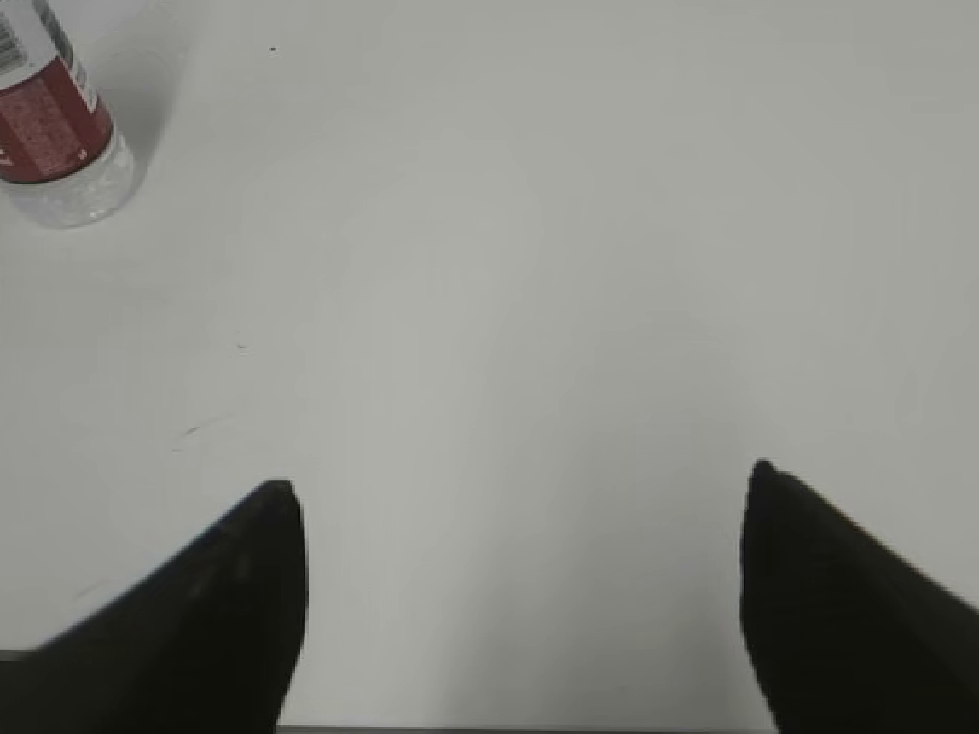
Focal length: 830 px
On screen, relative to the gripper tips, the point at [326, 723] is lower.
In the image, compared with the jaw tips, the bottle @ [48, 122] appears higher.
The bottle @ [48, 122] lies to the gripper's left.
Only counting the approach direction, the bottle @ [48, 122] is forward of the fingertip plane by 0.298 metres.
